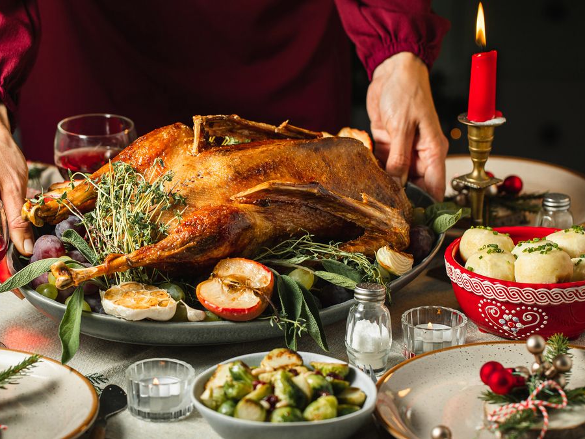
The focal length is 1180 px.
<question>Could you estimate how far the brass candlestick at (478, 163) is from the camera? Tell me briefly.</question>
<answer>Close to 1309 mm.</answer>
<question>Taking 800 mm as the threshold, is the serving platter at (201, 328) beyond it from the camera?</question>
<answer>yes</answer>
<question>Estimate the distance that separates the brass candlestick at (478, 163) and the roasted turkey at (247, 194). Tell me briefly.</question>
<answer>roughly 304 mm</answer>
